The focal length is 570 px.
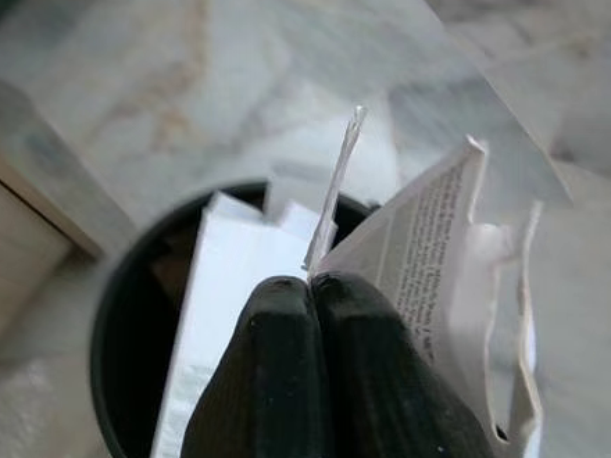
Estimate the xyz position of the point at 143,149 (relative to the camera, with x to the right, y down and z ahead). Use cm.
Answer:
(-22.9, -11.3, 78.5)

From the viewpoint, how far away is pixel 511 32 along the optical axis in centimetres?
88.4

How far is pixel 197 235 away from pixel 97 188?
377mm

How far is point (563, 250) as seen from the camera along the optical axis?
79.9 cm

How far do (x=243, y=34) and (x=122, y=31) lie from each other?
0.181 meters

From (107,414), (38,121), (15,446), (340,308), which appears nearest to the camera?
(340,308)

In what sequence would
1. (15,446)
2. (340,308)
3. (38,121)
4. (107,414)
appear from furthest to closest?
1. (38,121)
2. (15,446)
3. (107,414)
4. (340,308)

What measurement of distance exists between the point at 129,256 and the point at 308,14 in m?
0.574

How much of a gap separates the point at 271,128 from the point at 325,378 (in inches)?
29.97

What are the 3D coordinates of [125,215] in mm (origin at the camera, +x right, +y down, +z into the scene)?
(-246, -18, 755)

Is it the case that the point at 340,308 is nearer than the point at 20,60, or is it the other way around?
the point at 340,308

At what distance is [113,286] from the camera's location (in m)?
0.424

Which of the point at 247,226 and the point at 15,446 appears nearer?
the point at 247,226

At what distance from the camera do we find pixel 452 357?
0.104m

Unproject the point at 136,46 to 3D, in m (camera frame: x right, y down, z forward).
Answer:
(-0.251, -0.271, 0.830)

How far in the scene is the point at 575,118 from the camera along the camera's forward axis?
855 mm

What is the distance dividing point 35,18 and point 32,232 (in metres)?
0.403

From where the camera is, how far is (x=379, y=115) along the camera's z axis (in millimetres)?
826

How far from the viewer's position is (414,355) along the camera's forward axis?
0.067 metres

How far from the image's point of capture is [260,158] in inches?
31.21

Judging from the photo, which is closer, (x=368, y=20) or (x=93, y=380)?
(x=93, y=380)

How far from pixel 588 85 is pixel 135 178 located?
67.8cm

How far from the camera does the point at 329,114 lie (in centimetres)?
82.1
